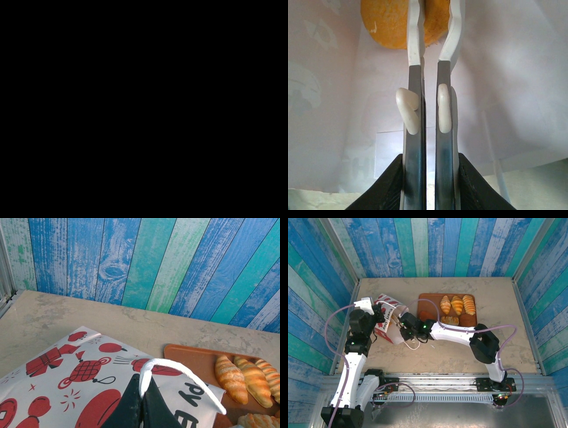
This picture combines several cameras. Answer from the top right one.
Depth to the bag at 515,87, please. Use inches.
7.5 inches
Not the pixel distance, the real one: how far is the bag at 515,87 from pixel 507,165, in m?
0.084 metres
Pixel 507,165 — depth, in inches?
6.9 inches
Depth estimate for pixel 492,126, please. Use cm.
18.7 centimetres
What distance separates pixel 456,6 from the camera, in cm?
11.1 centimetres
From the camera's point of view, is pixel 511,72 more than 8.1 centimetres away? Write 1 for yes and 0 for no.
1
